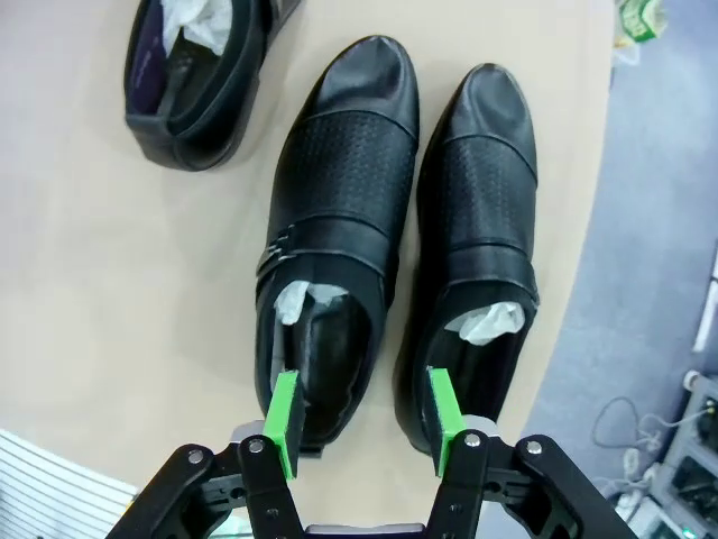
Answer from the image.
The vector from the shoe seen at (342, 191) to the spot at (200, 337) has a length of 6.7 inches.
The vector from the spot at (331, 521) to the spot at (603, 227) has a length of 51.5 inches.
The vector from the spot at (132, 148) to the spot at (355, 465) has a length of 12.6 inches.
The vector from the spot at (122, 134) to the spot at (167, 500) has a length of 11.3 inches.
From the lens, the shoe seen at (342, 191) is about 8.8 inches away.
